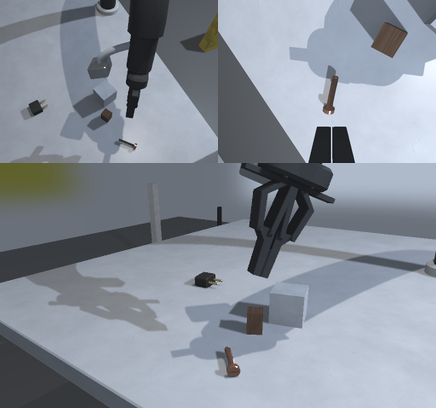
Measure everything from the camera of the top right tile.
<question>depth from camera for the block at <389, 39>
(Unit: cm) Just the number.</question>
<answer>16.1</answer>
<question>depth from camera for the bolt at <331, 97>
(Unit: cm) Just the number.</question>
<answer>22.4</answer>
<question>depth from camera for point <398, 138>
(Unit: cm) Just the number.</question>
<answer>21.8</answer>
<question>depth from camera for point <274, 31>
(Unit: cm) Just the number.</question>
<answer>24.0</answer>
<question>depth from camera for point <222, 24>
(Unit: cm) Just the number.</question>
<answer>27.0</answer>
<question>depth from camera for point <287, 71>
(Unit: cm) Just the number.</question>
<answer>25.1</answer>
